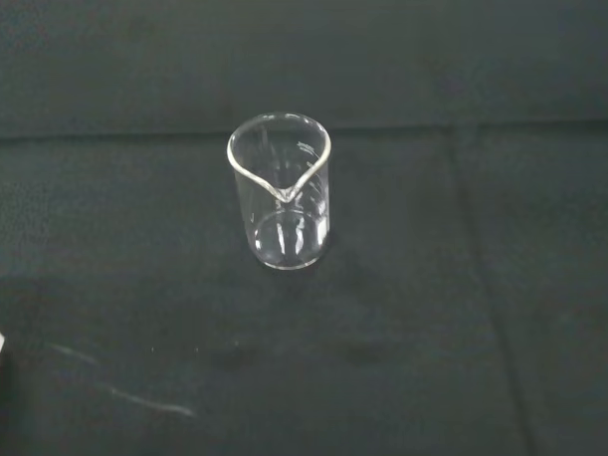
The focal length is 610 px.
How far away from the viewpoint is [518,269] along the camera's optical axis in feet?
1.48

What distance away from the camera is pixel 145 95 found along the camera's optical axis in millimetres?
594

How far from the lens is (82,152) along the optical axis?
545 mm

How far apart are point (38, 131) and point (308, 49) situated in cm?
27.7

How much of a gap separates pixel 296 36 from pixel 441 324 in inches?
14.52

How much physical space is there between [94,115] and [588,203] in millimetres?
442

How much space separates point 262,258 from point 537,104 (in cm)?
30.5

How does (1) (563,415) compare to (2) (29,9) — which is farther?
(2) (29,9)

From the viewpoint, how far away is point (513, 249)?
461 mm

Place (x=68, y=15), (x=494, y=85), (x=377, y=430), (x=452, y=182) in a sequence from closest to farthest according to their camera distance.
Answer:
1. (x=377, y=430)
2. (x=452, y=182)
3. (x=494, y=85)
4. (x=68, y=15)

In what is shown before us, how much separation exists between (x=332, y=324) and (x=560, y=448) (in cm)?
15.9

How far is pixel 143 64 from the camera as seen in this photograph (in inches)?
24.65

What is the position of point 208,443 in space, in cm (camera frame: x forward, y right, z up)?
(37.4, -5.8, -13.2)

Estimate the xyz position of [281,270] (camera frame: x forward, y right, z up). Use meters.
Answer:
(0.456, -0.017, -0.032)

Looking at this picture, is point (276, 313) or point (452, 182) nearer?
point (276, 313)

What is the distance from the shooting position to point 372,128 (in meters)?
0.55

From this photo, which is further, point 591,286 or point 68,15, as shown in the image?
point 68,15

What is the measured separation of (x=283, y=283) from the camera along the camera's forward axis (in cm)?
44.8

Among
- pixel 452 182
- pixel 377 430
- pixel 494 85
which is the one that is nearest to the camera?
pixel 377 430

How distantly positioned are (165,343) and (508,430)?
229 mm

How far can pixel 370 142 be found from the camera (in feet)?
1.78

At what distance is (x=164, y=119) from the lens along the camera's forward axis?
0.57 metres

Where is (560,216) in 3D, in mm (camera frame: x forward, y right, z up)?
(480, 202, 9)
